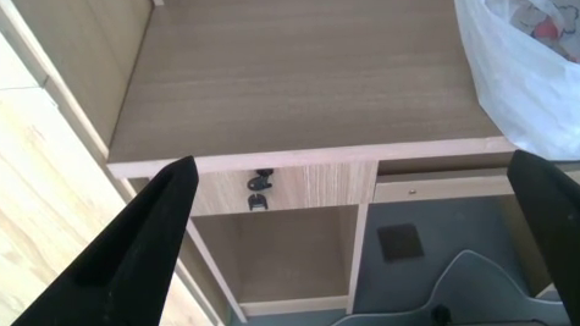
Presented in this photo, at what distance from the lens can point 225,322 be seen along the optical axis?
98.9 centimetres

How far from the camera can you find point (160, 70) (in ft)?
1.87

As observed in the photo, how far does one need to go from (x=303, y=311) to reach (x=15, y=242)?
689 mm

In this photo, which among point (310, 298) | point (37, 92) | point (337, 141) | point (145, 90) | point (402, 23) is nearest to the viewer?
point (37, 92)

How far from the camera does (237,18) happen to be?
644 millimetres

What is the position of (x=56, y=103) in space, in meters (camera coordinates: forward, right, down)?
(0.401, -0.225, -0.057)

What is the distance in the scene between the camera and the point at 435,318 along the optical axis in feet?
2.89

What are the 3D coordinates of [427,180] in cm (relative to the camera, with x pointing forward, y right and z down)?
(54.5, 19.3, 2.5)

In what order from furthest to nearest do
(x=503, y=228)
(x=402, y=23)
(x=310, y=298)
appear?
(x=503, y=228) > (x=310, y=298) > (x=402, y=23)

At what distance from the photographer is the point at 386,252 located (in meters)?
1.13

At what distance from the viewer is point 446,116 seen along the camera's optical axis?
0.48 metres

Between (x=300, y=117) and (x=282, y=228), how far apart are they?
0.62 m

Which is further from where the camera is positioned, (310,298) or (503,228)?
(503,228)

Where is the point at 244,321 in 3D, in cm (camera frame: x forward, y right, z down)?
(103.6, -11.7, 42.0)

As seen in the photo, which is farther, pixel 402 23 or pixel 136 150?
pixel 402 23

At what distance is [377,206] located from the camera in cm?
122.3

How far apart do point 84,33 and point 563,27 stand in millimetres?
619

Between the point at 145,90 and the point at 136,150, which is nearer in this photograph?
the point at 136,150

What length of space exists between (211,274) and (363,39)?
1.850ft

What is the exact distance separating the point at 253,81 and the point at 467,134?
0.922 feet

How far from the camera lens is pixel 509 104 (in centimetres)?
43.7

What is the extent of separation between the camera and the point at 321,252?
1021 millimetres

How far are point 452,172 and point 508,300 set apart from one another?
68.6 centimetres
